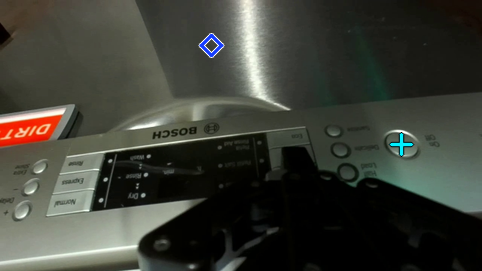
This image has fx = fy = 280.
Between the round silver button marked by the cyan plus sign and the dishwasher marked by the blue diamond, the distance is 0.237 meters.
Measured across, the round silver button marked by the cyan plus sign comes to 0.023 meters.
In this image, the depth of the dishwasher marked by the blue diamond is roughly 0.334 meters.
